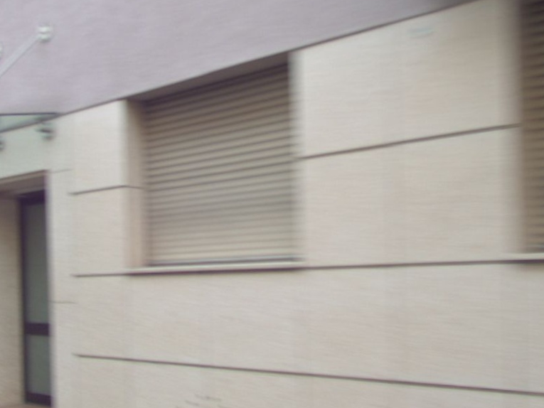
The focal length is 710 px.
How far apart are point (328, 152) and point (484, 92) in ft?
3.14

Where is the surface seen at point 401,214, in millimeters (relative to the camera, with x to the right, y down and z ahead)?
(724, 63, 4141)

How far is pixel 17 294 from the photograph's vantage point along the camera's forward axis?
7255mm

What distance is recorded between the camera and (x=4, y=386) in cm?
704

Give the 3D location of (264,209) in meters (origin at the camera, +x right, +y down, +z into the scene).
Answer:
(-0.06, 0.04, 4.99)

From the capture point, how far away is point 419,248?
406cm

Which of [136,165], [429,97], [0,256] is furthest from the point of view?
[0,256]

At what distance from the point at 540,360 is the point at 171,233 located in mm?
2899

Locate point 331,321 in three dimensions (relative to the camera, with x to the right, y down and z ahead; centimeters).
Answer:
(36, 70, 436)

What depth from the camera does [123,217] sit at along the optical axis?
550 cm

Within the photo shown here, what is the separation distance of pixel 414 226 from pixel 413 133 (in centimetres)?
51

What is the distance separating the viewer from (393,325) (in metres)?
4.11

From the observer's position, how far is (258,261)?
16.1 ft

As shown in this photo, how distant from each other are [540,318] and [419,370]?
0.70 m

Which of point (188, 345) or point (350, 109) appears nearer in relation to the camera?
point (350, 109)

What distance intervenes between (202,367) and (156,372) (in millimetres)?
447

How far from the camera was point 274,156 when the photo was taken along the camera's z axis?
16.3ft

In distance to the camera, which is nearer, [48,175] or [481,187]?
[481,187]

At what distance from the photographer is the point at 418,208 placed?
407cm

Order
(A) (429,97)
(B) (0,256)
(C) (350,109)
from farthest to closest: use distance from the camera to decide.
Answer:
(B) (0,256) → (C) (350,109) → (A) (429,97)

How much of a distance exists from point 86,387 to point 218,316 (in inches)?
147

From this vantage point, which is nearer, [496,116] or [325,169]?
[496,116]

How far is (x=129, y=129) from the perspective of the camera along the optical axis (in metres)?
5.59
